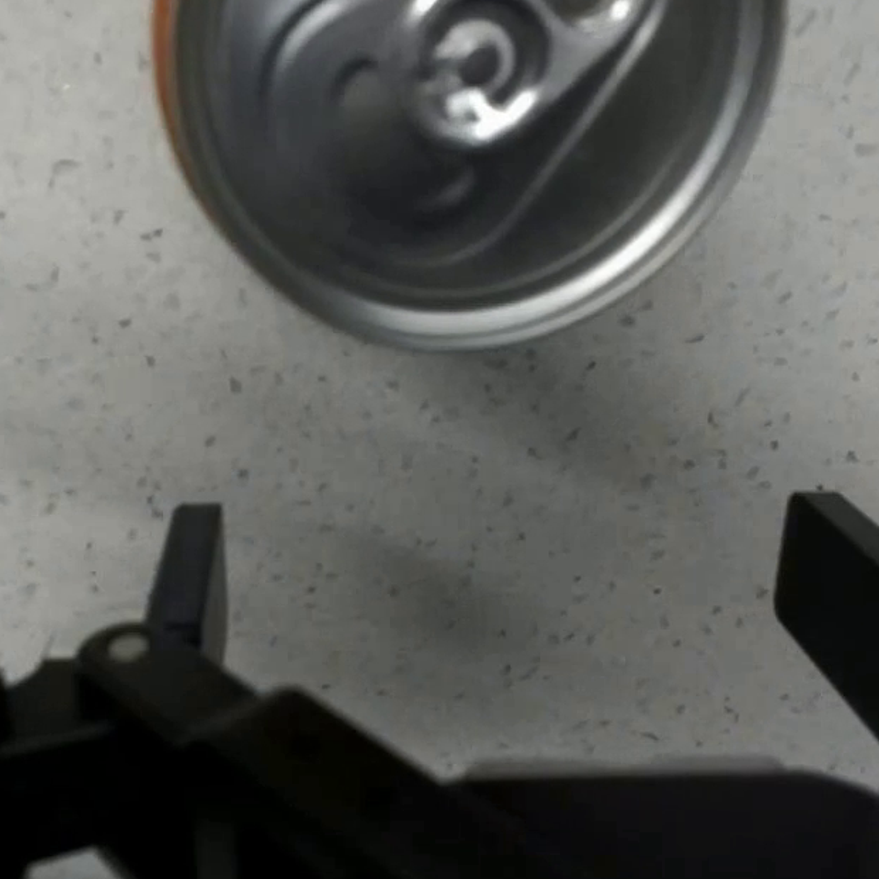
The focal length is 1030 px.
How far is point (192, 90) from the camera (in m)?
0.090
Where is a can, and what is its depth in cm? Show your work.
Position in the image: (465, 97)
Edge pixels: (170, 137), (753, 137)
Apparent span = 753 − 170 = 583 px
Physical span ≈ 5.5 cm
Distance from the camera = focal length × physical span ÷ apparent span = 1030 × 5.5 ÷ 583 = 9.7 cm
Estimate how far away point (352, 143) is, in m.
0.094
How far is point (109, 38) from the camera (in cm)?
18.3
